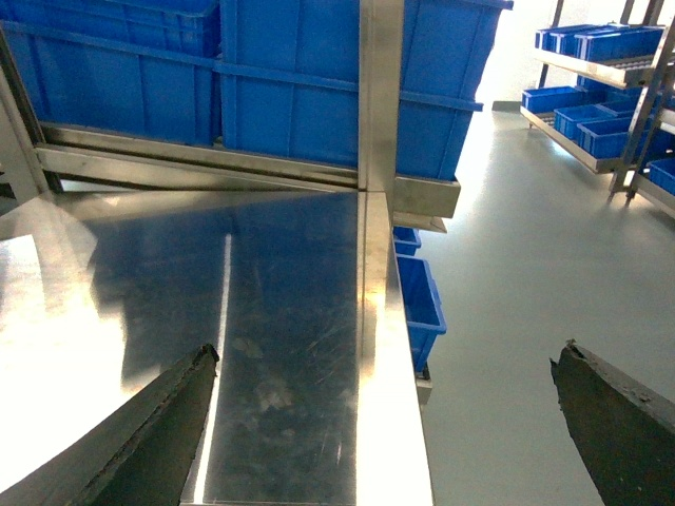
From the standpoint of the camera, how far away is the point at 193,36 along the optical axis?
0.762 m

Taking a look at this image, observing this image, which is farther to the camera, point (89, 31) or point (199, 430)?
point (89, 31)

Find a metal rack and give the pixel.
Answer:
(601, 74)

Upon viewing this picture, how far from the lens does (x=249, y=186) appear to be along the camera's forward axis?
77.6 centimetres

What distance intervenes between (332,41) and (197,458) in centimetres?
65.5

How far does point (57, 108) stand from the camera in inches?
32.98

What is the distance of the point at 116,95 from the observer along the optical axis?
81.6 cm

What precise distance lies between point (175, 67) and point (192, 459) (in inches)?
33.60

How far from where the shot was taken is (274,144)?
806 mm

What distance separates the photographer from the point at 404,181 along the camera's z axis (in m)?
0.803

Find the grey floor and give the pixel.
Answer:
[506, 242]

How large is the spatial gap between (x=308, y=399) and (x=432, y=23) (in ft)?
2.061

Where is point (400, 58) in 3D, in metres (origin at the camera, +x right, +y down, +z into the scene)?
(0.086, -0.312, 0.641)

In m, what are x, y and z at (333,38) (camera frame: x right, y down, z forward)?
(-0.017, -0.375, 0.702)

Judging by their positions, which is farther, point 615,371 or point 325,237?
point 325,237

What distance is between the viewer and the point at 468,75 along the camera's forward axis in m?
0.726

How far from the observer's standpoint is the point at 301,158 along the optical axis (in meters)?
0.816

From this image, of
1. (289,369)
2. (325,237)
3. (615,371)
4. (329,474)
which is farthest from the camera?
(325,237)

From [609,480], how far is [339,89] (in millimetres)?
749
